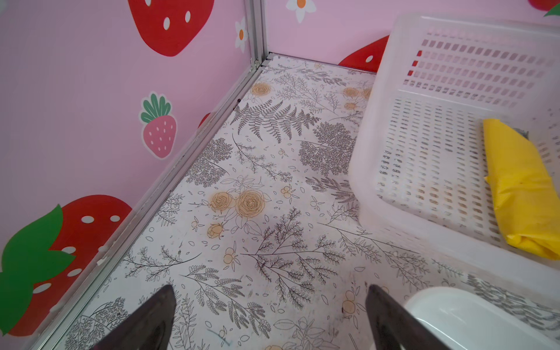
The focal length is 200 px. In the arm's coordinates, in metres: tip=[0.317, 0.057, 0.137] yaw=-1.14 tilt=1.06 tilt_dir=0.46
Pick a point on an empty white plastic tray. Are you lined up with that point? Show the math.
Empty white plastic tray: at (470, 315)
Going straight down, the gripper lands at: (277, 312)
Gap right in the picture: about 0.146 m
Gap up in the picture: about -0.006 m
Picture right, in the arm's axes = (cos(yaw), sin(yaw)) = (cos(-1.14), sin(-1.14)) = (0.418, -0.909)
Picture up, in the arm's axes = (-sin(yaw), cos(yaw)) = (0.909, 0.418)
Move = gap right * picture right + gap up * picture up = 0.146 * (0.418, -0.909) + (-0.006) * (0.909, 0.418) = (0.056, -0.135) m
Target = tip + move = (0.317, 0.057) + (0.056, -0.135) = (0.373, -0.078) m
Distance to move = sqrt(0.056^2 + (-0.135)^2) = 0.146 m
Lined up (within 0.02 m)? 0.146 >= 0.02, so no
